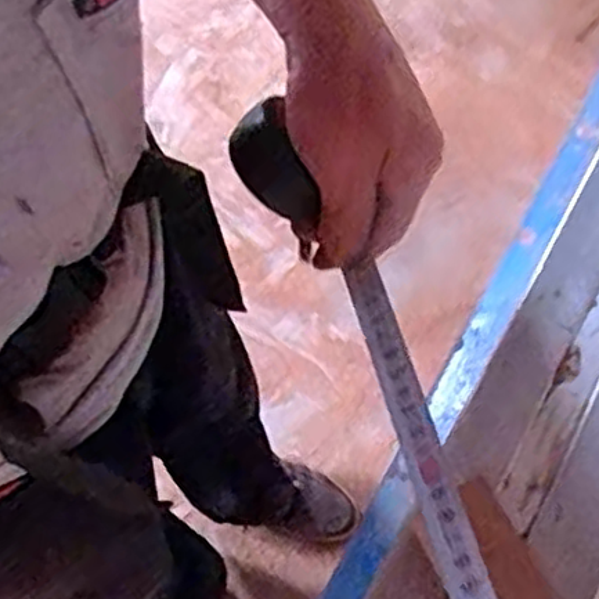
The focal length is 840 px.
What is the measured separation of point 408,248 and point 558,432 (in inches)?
41.69

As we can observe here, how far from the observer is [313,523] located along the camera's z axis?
1.194m

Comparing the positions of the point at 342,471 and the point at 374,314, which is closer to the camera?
the point at 374,314

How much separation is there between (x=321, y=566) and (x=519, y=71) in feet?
3.313

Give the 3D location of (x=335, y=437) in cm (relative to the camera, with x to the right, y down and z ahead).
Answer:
(5.8, 21.9, 131.9)

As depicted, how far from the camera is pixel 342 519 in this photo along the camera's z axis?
1.251 metres

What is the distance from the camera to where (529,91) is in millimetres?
1576

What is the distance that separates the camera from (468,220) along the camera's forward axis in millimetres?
1458

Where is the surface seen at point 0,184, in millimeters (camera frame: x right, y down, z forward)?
(-98, -38, 292)

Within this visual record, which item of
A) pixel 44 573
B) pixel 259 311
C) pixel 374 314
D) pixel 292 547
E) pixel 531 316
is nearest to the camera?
pixel 374 314

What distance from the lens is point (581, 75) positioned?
1531 millimetres

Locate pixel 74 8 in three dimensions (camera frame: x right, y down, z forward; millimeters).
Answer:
(-69, -90, 276)

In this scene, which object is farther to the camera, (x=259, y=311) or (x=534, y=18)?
(x=534, y=18)

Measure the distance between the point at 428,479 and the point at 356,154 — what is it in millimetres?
150

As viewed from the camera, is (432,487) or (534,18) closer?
(432,487)

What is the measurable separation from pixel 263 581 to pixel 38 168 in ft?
3.376

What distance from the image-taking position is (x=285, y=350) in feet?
4.528

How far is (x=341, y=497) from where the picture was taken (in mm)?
1243

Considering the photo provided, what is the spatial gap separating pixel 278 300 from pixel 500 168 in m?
0.471

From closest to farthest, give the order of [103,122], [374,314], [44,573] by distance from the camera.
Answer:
[103,122] < [374,314] < [44,573]

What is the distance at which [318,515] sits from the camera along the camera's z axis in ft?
3.940

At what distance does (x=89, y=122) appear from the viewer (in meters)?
0.318
